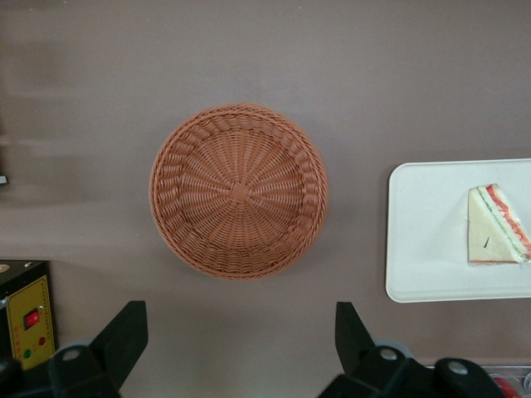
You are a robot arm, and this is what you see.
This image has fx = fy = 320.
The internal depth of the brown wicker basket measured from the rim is 0.045 m.
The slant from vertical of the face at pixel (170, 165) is 28 deg.
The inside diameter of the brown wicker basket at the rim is 0.273 m.
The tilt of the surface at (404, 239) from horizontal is 0 deg.
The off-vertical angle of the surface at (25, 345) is 0 deg.
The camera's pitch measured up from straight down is 9 deg.
